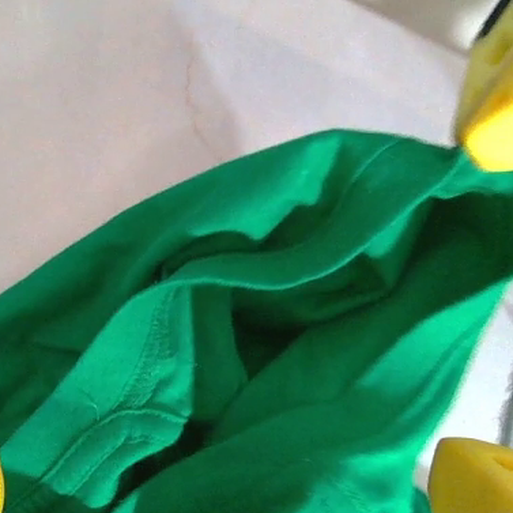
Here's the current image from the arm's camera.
Question: am I lined up on the green cloth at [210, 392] to within 0.034 meters
Write 1 for yes and 0 for no.
Answer: 0

Question: Robot, how far forward along the gripper's axis is the green cloth from your fingertips (m)? Just the number.
Answer: 0.095

